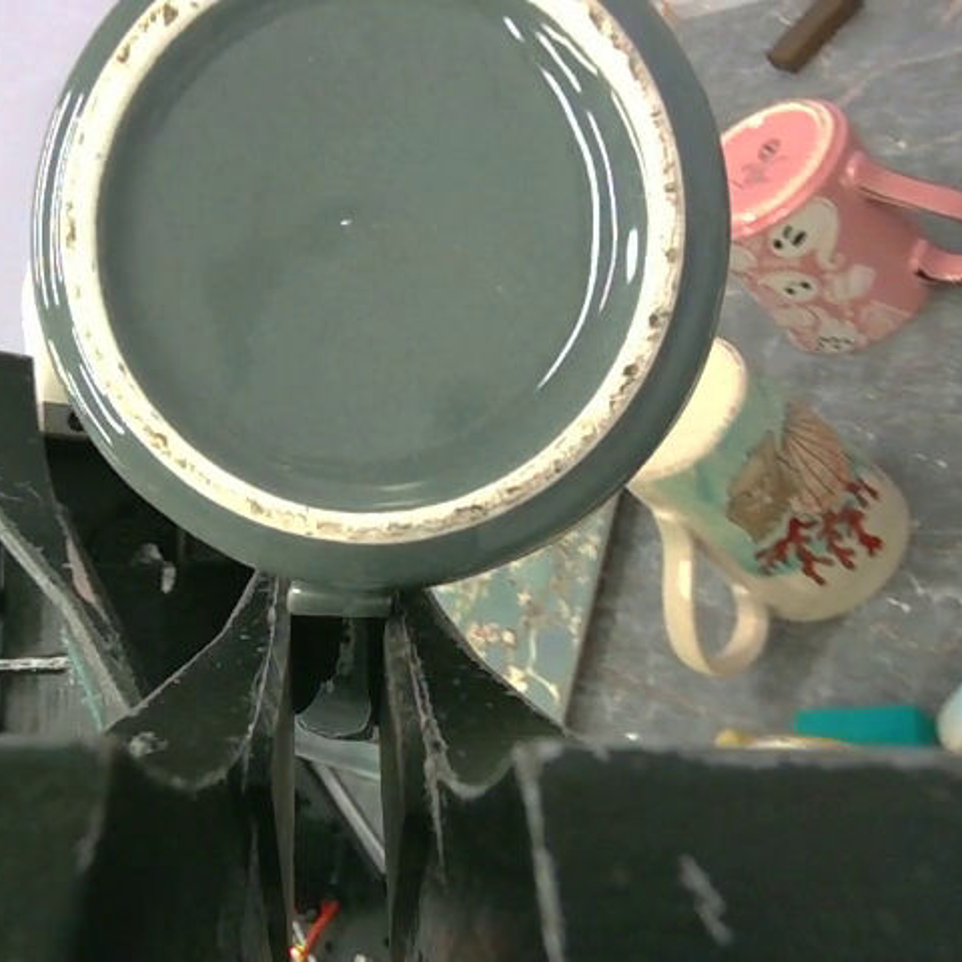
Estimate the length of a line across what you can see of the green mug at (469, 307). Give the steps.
Actual span ≈ 7.9 cm
Edges: (35, 307), (718, 307)
Span in pixels = 718 - 35 = 683 px
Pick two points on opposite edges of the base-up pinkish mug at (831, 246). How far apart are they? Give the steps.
Actual span ≈ 9.4 cm
Edges: (782, 326), (881, 166)
Span in pixels = √((881 - 782)² + (326 - 166)²) = 188 px
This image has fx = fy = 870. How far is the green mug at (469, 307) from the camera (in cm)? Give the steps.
Depth = focal length × actual span / span in pixels = 870 × 7.9 / 683 = 10.1 cm
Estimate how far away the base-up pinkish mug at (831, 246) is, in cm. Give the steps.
Depth = focal length × actual span / span in pixels = 870 × 9.4 / 188 = 43.5 cm
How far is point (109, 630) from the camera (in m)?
0.165
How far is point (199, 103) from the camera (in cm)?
10.0
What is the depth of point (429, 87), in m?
0.099
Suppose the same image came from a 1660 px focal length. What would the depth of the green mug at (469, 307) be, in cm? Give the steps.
Depth = focal length × actual span / span in pixels = 1660 × 7.9 / 683 = 19.2 cm
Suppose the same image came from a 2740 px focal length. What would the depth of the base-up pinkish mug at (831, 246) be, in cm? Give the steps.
Depth = focal length × actual span / span in pixels = 2740 × 9.4 / 188 = 137.0 cm
